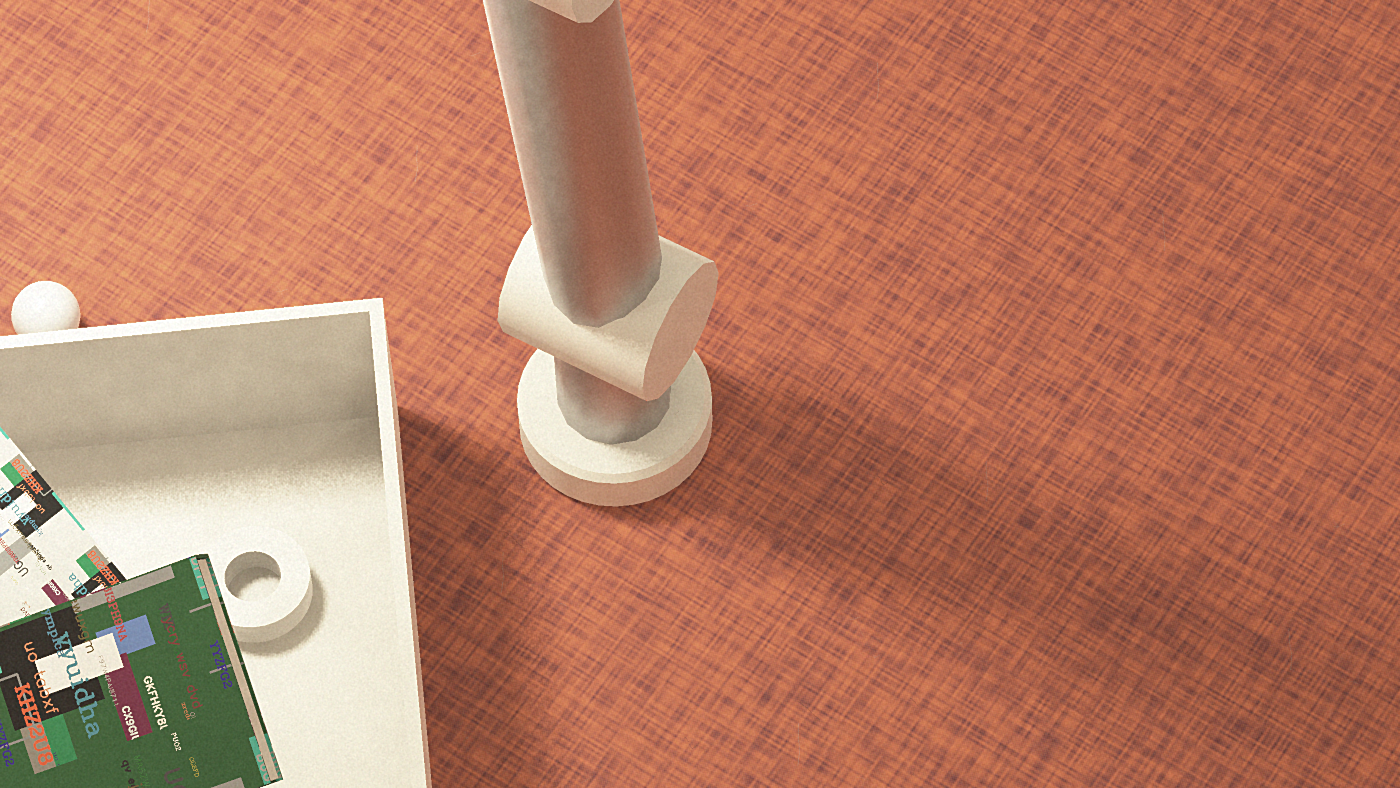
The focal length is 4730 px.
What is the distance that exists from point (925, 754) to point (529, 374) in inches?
12.54

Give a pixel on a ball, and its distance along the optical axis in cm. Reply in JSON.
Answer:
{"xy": [45, 309], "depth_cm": 273.0}

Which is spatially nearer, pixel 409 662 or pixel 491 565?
pixel 409 662

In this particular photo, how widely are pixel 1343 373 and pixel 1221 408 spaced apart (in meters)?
0.075

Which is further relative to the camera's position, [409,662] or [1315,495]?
[1315,495]

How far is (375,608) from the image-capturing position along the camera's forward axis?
2.669 meters

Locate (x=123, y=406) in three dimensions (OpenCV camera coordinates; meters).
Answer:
(-0.328, 0.007, 2.690)

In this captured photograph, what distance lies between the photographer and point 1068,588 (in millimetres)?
2672

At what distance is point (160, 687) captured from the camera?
2467 mm

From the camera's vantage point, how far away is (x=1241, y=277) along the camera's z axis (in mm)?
2774

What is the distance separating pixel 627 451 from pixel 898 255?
22.1 cm

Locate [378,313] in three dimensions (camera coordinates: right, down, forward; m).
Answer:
(-0.179, -0.045, 2.630)

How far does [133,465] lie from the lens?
2.717 metres

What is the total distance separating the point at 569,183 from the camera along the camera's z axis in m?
2.412

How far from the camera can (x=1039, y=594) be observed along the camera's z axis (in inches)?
105.14

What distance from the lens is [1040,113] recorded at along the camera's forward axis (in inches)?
111.57

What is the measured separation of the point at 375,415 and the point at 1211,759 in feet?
1.706
